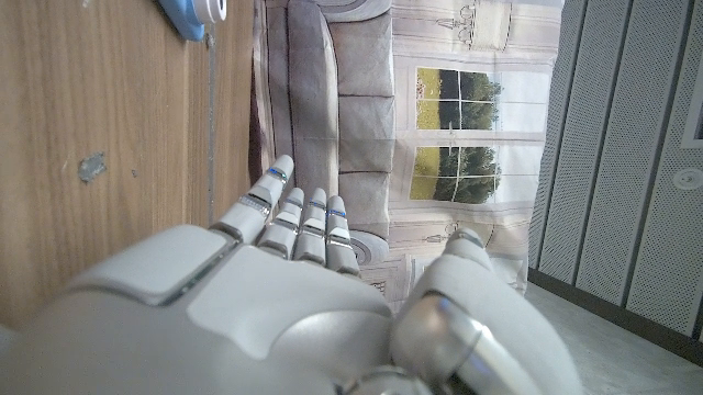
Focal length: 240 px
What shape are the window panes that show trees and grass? The window panes are rectangular.
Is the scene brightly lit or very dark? Brightly lit
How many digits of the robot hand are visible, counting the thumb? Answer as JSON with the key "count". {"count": 5}
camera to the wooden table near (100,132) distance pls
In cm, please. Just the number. 17.0
